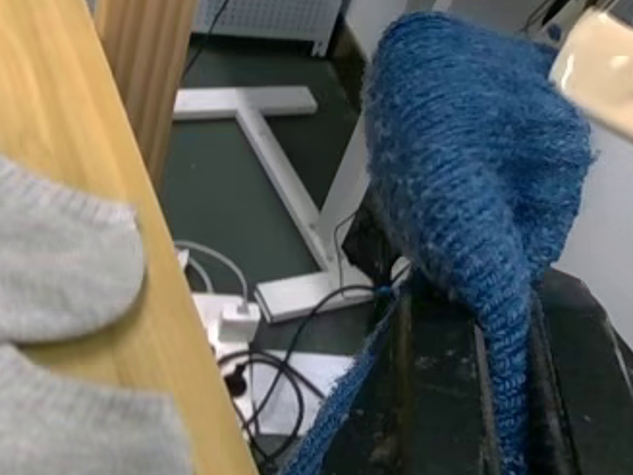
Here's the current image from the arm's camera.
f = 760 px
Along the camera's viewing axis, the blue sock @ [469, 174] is 85 millimeters out.
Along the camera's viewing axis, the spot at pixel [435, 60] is 96 millimeters out.
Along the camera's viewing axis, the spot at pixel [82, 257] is 269 millimeters out.
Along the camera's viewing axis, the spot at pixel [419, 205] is 84 millimeters out.
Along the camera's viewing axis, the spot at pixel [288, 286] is 1126 millimeters out.
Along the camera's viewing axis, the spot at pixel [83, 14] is 380 millimeters out.
